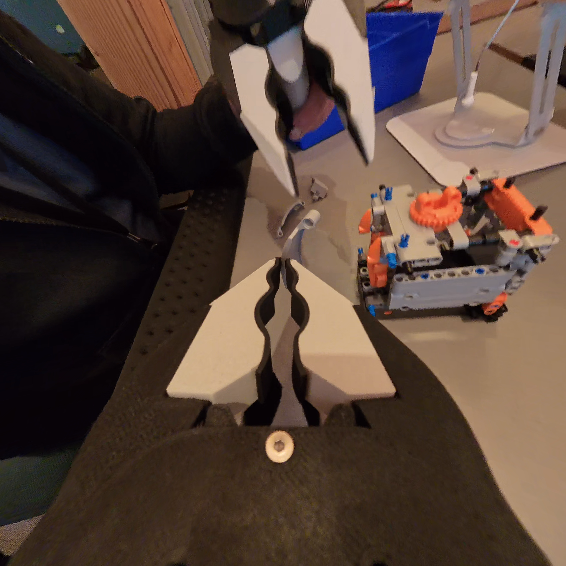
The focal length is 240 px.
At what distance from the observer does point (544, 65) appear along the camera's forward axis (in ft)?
0.760

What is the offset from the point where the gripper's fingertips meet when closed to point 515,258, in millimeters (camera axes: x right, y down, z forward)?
(137, 0, -12)

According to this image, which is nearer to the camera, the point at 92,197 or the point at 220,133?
the point at 92,197

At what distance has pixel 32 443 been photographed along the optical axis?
28.3 cm

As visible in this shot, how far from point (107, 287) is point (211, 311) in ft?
0.774

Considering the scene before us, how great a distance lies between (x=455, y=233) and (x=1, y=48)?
364 millimetres

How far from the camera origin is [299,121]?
0.219 metres

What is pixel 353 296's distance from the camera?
9.77 inches

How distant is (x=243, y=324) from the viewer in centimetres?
8.5

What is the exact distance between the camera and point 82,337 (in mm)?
250

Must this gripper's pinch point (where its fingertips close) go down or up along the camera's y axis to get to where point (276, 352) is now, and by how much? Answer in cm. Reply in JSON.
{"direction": "down", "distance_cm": 8.3}

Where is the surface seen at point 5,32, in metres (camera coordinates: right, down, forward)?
(-0.270, -0.244, 0.231)

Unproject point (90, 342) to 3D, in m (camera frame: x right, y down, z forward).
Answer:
(-0.210, 0.065, 0.259)

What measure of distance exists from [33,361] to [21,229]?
0.122 m

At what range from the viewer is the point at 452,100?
40.8 centimetres

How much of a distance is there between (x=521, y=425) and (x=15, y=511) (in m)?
0.533

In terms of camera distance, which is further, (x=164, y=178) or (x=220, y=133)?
(x=164, y=178)

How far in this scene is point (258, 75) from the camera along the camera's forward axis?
15.3cm

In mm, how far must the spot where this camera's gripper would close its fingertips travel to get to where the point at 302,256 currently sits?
148

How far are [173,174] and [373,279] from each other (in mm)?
358

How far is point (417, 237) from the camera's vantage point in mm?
152

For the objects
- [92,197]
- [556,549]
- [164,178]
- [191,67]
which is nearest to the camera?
[556,549]

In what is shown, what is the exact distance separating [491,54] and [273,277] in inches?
28.23

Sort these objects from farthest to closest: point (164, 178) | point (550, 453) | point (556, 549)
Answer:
point (164, 178) > point (550, 453) > point (556, 549)

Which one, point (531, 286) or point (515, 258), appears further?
point (531, 286)

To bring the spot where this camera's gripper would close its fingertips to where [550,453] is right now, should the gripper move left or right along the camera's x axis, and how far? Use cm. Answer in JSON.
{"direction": "right", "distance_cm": 16.8}

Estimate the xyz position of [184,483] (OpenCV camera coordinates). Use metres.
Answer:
(-0.018, 0.037, 0.044)
